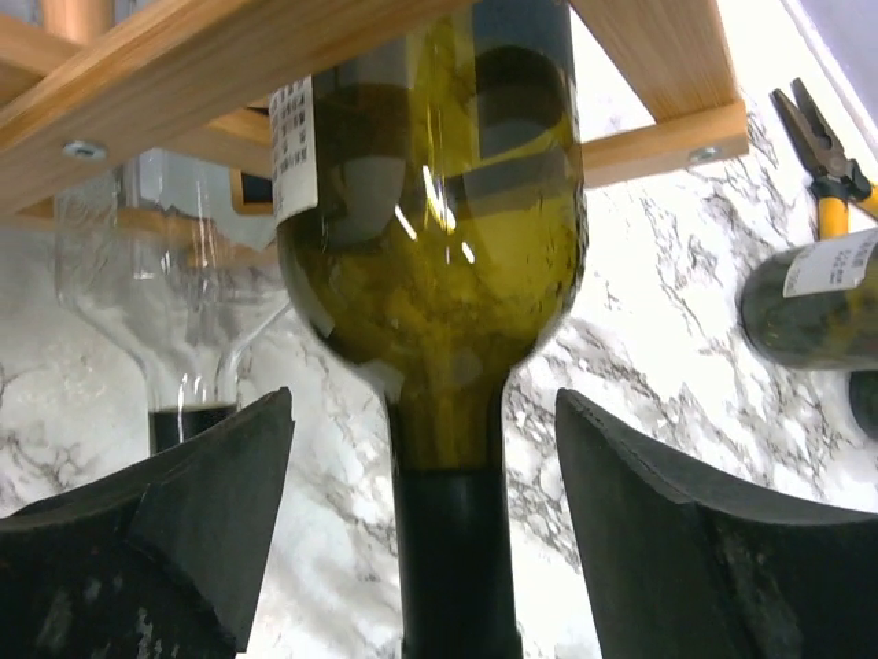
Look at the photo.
[request] In the camera's view, shifting the gripper which way, right or left, would narrow the sideways gap to the bottle at (810, 302)?
[reply] right
[request] Moving the rack at (166, 81) away from the photo's centre by pulling: which side is the puller on, left or right?
[reply] left
[request] If a marble started at the bottle at (810, 302) and rolled straight toward the right edge of the photo, would it cross the photo's centre line?
[reply] no
